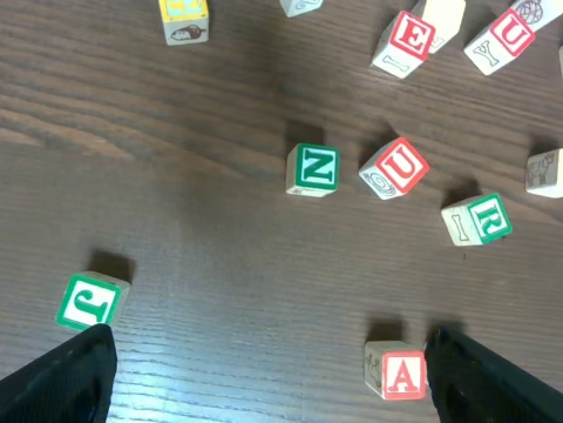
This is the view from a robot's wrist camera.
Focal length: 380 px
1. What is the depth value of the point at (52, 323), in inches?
9.4 in.
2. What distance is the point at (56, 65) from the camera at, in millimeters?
254 mm.
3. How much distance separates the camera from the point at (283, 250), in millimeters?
273 mm.
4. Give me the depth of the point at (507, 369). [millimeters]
71 mm.
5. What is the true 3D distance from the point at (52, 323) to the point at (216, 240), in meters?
0.118 m.
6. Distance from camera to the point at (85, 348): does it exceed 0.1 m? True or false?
False.
